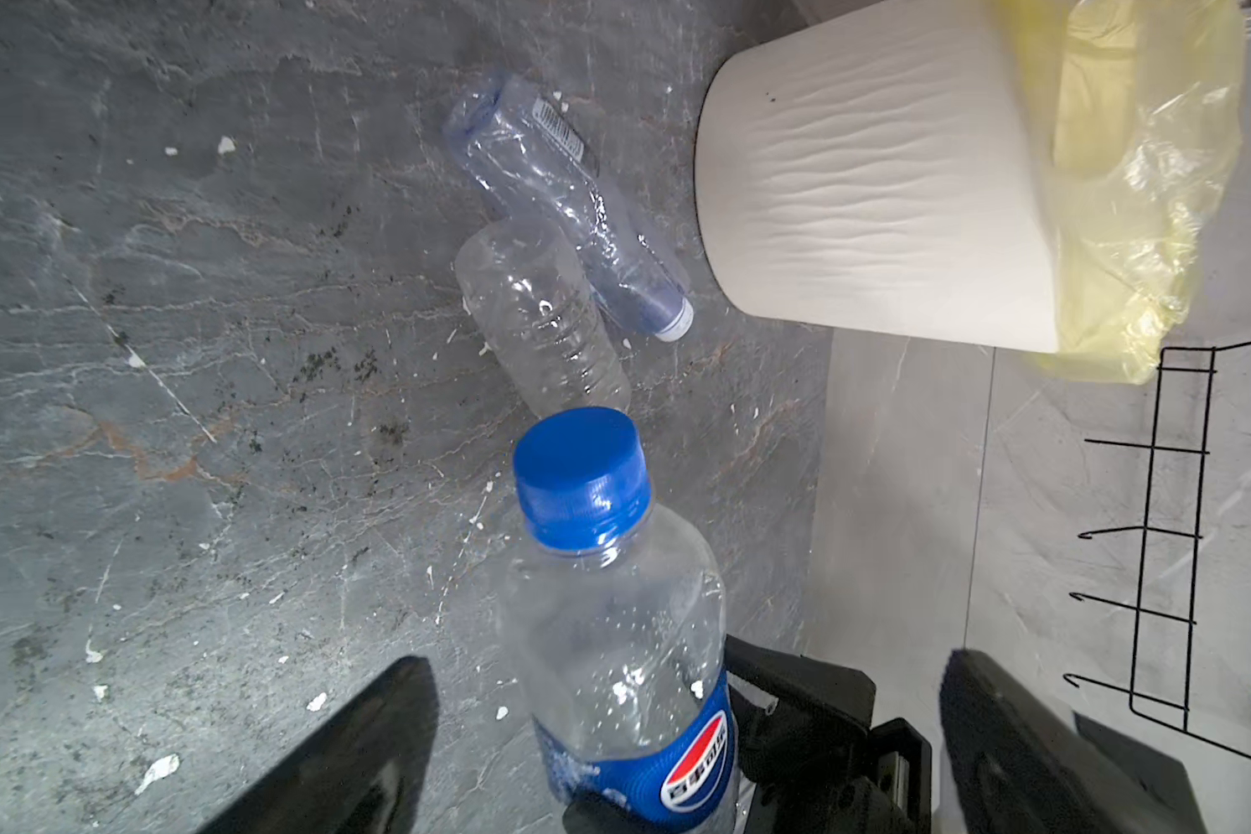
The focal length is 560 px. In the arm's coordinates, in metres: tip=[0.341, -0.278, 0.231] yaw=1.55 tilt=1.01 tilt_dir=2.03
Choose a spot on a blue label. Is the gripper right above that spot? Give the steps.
Blue label: pixel (668, 784)
Where the gripper would land: (227, 489)
Gap right in the image ≈ 0.038 m
Gap up in the image ≈ -0.055 m
Image right, in the arm's axes = (cos(yaw), sin(yaw)) = (cos(1.55), sin(1.55)) = (0.021, 1.000)
Image up, in the arm's axes = (-sin(yaw), cos(yaw)) = (-1.000, 0.021)
Move = gap right · image right + gap up · image up = 0.038 · (0.021, 1.000) + (-0.055) · (-1.000, 0.021) = (0.056, 0.037) m
New position = tip + move = (0.341, -0.278) + (0.056, 0.037) = (0.397, -0.241) m
Length of the move = √(0.056² + 0.037²) = 0.067 m
Lined up (within 0.02 m)? 0.067 ≥ 0.02, so no
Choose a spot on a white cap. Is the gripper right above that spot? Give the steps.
White cap: pixel (679, 327)
Where the gripper would land: (227, 489)
Gap right in the image ≈ 0.233 m
Gap up in the image ≈ 0.059 m
Image right, in the arm's axes = (cos(yaw), sin(yaw)) = (cos(1.55), sin(1.55)) = (0.021, 1.000)
Image up, in the arm's axes = (-sin(yaw), cos(yaw)) = (-1.000, 0.021)
Move = gap right · image right + gap up · image up = 0.233 · (0.021, 1.000) + 0.059 · (-1.000, 0.021) = (-0.054, 0.234) m
New position = tip + move = (0.341, -0.278) + (-0.054, 0.234) = (0.287, -0.044) m
Length of the move = √((-0.054)² + 0.234²) = 0.240 m
Lined up (within 0.02 m)? 0.240 ≥ 0.02, so no
